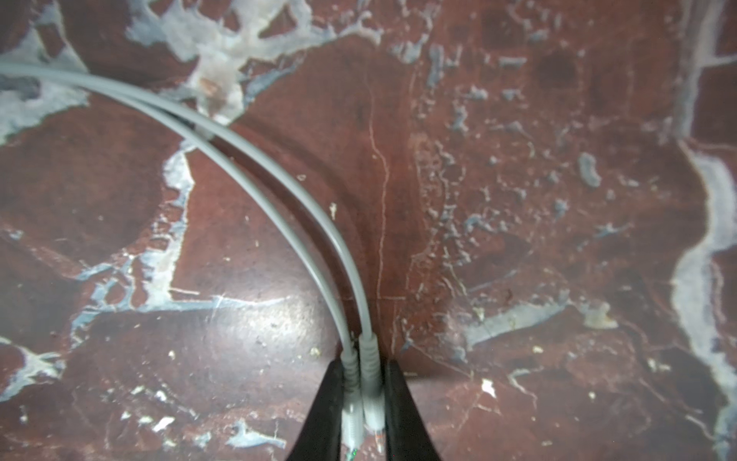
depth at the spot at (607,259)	8.1 cm
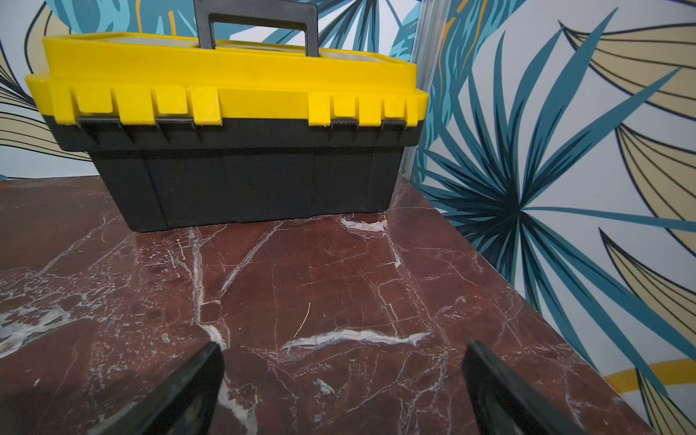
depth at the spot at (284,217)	32.6 cm
